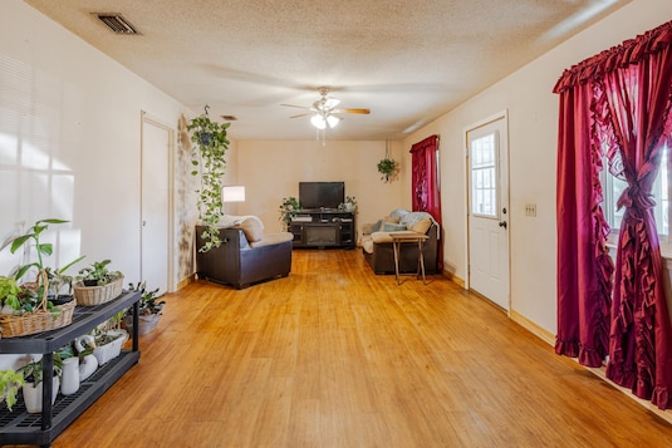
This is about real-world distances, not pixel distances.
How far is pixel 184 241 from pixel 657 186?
14.9ft

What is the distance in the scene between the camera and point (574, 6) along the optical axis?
215 cm

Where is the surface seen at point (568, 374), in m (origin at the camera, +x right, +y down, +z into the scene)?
(1.52, 0.99, 2.39)

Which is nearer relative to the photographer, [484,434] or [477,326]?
[484,434]

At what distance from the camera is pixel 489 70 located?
3270 millimetres

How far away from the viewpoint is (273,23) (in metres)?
2.29

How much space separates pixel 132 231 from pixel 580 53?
4.00 meters

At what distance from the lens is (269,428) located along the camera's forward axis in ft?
5.97

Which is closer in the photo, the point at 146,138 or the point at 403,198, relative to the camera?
the point at 146,138

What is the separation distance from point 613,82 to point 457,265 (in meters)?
3.07

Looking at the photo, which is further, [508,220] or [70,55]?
[508,220]

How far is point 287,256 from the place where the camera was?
506 cm

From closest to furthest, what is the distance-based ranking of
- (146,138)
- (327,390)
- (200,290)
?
(327,390), (146,138), (200,290)

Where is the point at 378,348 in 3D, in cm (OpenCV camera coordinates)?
(33, 96, 275)

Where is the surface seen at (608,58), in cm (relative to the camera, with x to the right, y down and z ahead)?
(164, -100, 211)

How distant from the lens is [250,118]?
522cm

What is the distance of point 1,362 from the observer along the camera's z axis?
6.32 feet

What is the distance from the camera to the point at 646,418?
193 cm

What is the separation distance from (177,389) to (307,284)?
2611 mm

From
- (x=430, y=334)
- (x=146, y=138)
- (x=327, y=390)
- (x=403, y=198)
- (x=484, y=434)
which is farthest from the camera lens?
(x=403, y=198)

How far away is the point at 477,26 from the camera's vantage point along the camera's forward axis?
7.89 ft

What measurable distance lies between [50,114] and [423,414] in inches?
118

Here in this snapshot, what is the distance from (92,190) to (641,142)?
3.67 meters
